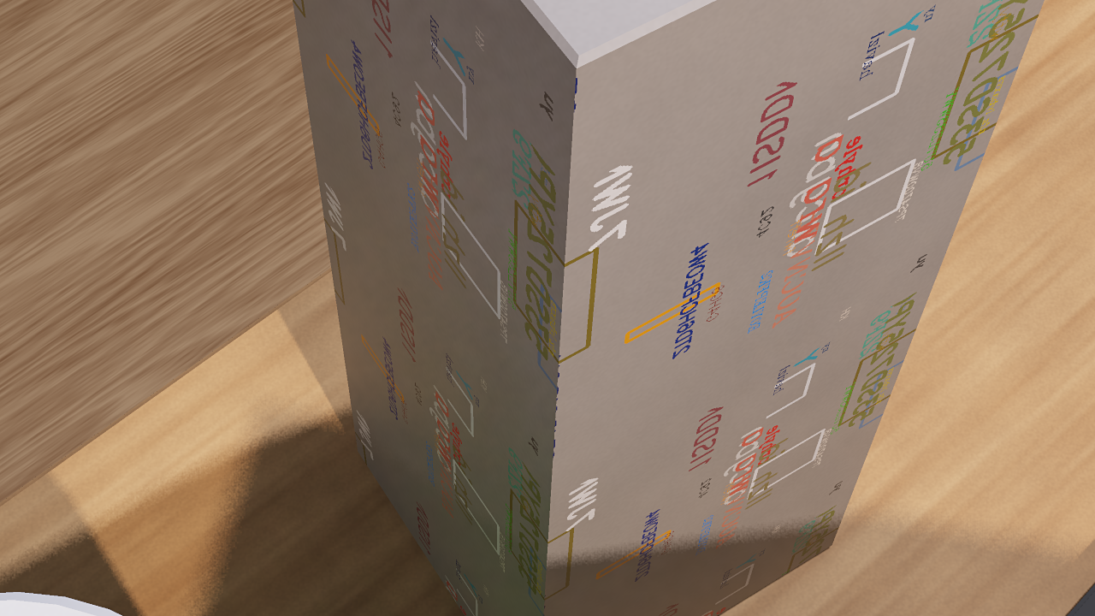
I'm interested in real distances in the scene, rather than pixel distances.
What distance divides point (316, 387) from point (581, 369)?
0.572 ft

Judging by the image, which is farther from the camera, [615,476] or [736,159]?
[615,476]

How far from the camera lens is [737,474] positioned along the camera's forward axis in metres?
0.320

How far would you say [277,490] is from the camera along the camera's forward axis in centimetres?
39.8

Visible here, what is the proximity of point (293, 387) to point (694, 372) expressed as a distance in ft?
0.529

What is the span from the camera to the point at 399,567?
38.9cm

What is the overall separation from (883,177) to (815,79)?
3.9 cm

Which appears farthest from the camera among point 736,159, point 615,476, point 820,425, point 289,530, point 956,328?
point 956,328

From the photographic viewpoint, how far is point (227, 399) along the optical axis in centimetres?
40.9

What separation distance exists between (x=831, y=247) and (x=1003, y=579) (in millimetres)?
154

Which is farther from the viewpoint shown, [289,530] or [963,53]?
[289,530]

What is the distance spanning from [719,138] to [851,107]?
2.4 centimetres

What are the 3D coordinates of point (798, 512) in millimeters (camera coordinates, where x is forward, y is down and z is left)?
(359, 41, -50)

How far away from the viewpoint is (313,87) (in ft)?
0.941

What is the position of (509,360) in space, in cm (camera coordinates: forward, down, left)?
(26.2, 0.8, 0.6)

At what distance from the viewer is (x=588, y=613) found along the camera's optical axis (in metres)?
0.332

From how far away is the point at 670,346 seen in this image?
258 millimetres

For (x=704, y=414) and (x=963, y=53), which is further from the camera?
(x=704, y=414)

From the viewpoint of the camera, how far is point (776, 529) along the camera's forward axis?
359 millimetres

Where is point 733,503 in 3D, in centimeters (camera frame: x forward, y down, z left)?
(33.1, 3.6, -3.4)

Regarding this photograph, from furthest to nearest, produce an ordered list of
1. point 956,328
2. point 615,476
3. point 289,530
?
point 956,328
point 289,530
point 615,476

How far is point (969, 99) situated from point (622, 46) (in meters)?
0.080

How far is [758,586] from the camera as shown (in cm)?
38.5
